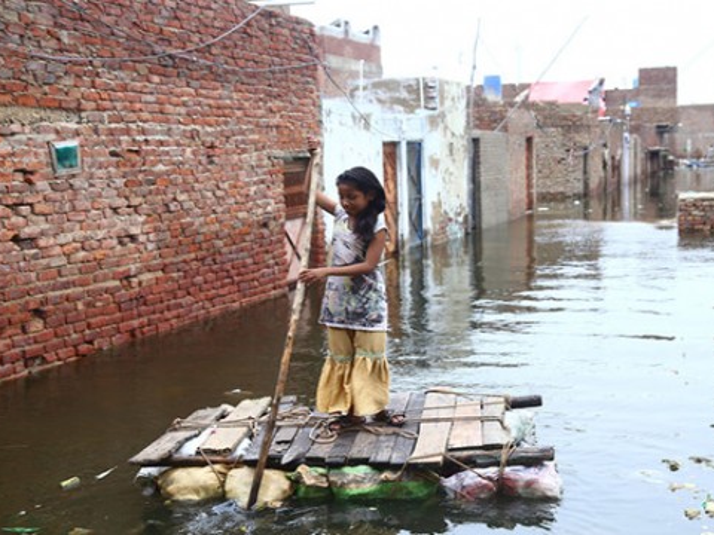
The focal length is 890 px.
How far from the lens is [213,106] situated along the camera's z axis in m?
10.0

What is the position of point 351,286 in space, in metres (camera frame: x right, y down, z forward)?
(-0.03, 0.10, 4.96)

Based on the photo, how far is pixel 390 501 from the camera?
458 cm

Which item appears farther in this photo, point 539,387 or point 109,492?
point 539,387

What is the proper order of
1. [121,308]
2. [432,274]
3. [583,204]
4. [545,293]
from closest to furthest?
[121,308]
[545,293]
[432,274]
[583,204]

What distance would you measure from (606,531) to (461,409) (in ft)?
4.08

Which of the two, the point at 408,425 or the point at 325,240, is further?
the point at 325,240

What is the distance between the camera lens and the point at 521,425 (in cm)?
499

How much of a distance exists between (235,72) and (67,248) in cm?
348

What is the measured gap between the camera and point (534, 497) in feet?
14.9

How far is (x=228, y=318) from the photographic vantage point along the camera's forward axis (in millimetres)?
9852

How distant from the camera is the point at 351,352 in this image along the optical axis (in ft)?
16.6

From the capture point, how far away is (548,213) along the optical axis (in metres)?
24.7

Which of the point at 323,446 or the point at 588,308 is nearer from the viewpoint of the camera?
the point at 323,446

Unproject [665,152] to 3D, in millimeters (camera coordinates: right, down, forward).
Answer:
(18419, -6881, 52309)

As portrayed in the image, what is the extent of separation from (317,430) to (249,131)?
637 centimetres

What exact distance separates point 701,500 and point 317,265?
835cm

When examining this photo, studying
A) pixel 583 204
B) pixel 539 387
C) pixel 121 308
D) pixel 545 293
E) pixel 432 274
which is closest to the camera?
pixel 539 387

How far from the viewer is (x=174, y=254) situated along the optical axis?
9343mm

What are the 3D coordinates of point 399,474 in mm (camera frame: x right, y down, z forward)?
(217, 1060, 4519)

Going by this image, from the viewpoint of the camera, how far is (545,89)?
37493 millimetres

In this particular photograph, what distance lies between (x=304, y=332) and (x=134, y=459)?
4.49 m

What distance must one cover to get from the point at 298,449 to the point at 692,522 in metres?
2.02
